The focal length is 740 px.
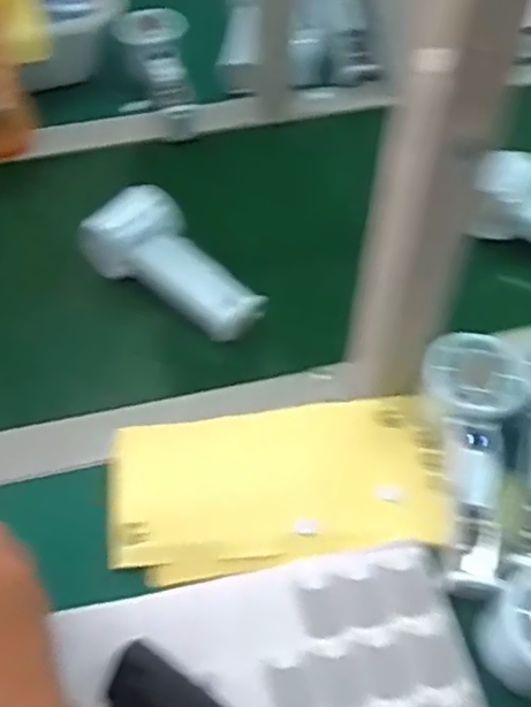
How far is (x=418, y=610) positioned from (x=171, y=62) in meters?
0.533

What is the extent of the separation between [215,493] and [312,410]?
0.089 metres

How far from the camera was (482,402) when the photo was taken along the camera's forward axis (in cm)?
46.7

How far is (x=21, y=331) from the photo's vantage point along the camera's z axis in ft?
2.728

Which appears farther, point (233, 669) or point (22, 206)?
point (22, 206)

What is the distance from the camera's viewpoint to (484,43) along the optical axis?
0.309 meters

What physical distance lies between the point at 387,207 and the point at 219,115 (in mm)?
346

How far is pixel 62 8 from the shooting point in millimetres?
680

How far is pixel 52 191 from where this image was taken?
0.775 meters

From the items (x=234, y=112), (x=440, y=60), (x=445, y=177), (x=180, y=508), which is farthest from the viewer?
(x=234, y=112)

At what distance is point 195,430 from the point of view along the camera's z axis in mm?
512

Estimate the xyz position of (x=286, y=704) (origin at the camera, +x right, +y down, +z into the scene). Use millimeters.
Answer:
(10, 186, 410)

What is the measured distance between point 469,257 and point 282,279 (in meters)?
0.259

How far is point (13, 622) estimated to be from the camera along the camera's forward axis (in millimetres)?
349

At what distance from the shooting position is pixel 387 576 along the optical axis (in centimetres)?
44.9

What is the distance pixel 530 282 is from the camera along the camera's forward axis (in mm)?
644

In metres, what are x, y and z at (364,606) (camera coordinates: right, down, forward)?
(0.056, 0.143, 0.437)

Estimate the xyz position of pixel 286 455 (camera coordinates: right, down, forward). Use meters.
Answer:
(0.014, 0.070, 0.525)

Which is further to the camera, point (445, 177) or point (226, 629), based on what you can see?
point (226, 629)

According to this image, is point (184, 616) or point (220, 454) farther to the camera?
point (220, 454)

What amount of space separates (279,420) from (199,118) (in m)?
0.324

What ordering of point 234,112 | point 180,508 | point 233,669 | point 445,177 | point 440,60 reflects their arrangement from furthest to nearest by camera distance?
point 234,112, point 180,508, point 233,669, point 445,177, point 440,60

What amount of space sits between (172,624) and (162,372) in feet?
1.906
